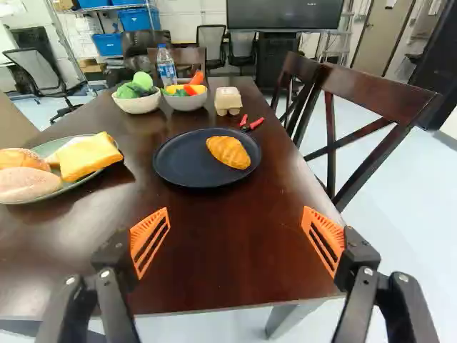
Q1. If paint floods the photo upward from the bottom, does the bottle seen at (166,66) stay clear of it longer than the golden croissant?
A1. yes

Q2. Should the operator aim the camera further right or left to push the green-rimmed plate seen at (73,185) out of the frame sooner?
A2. right

